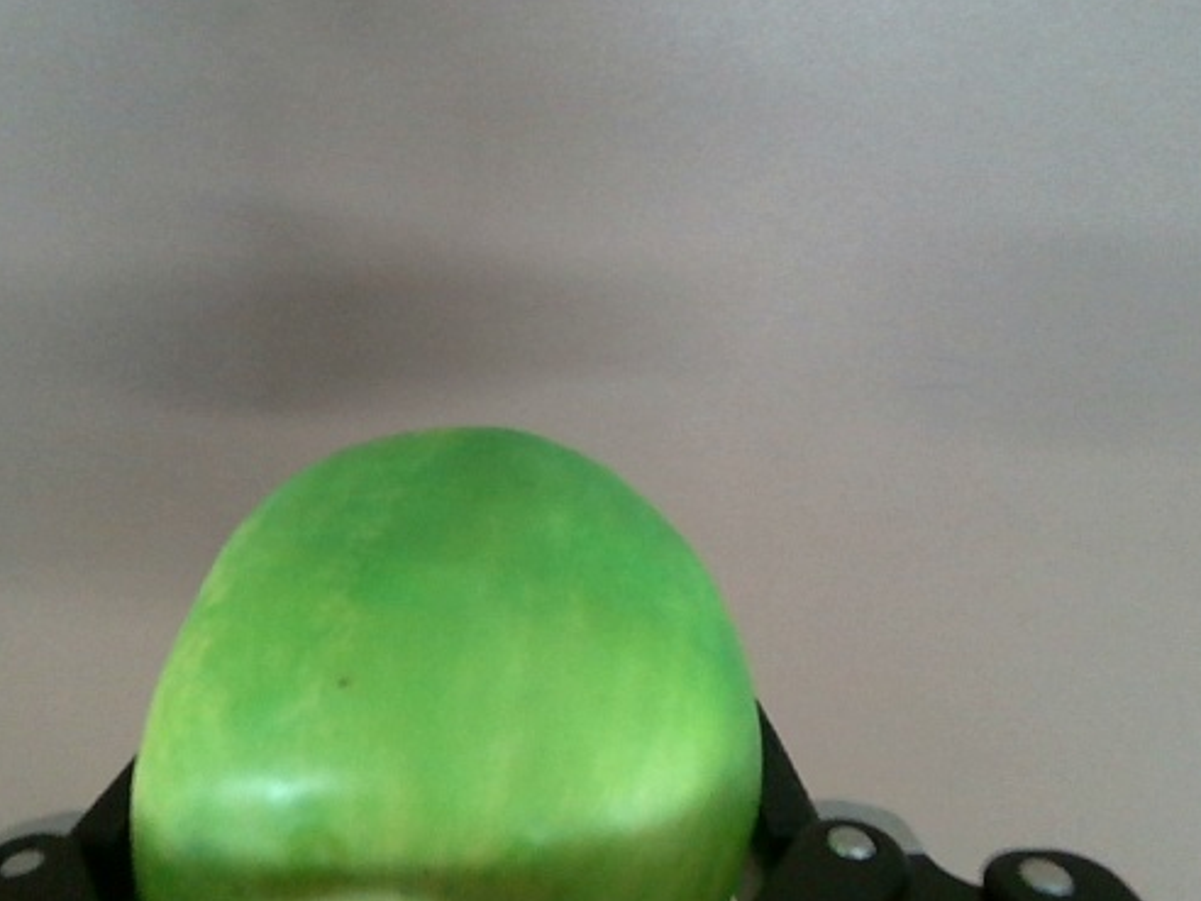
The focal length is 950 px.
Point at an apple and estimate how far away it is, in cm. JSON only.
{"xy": [452, 731], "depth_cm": 9.7}
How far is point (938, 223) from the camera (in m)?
0.31
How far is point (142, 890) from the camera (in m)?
0.11
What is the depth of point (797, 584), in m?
0.38
